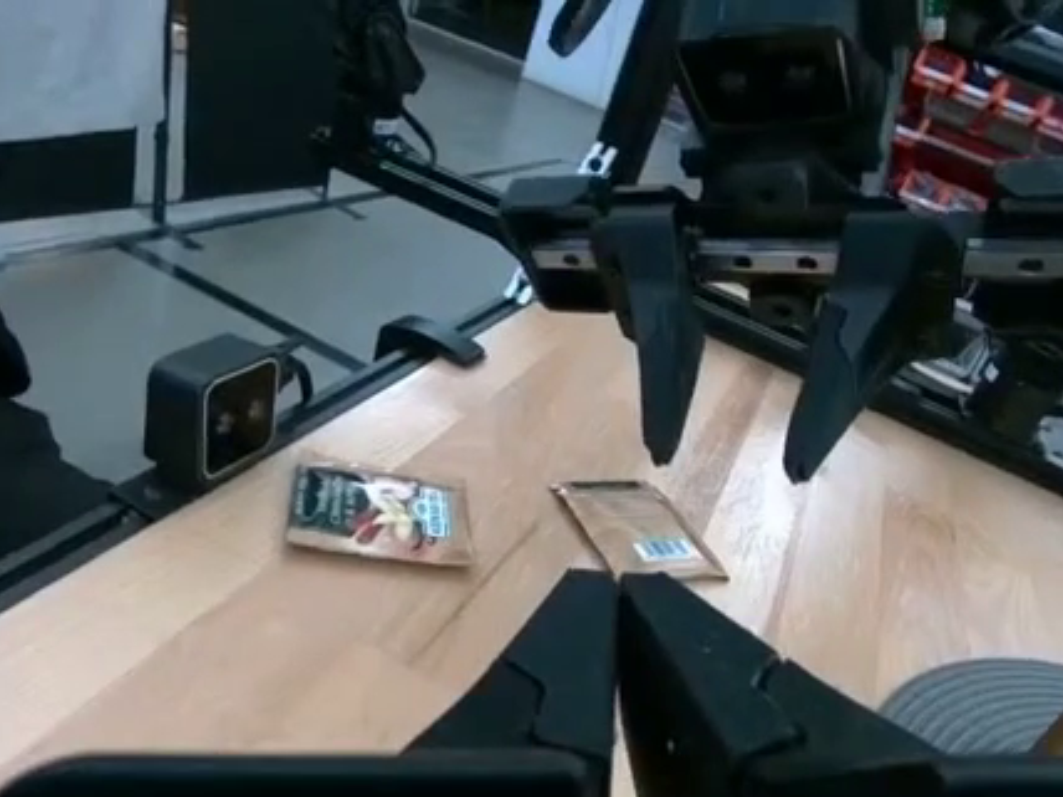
Q: What depth does the camera see the packet at column 368, row 512 at? Tell me briefly.
A: Its depth is about 339mm.
Q: The packet at column 368, row 512 length? Tell me briefly.
A: Approximately 75mm.
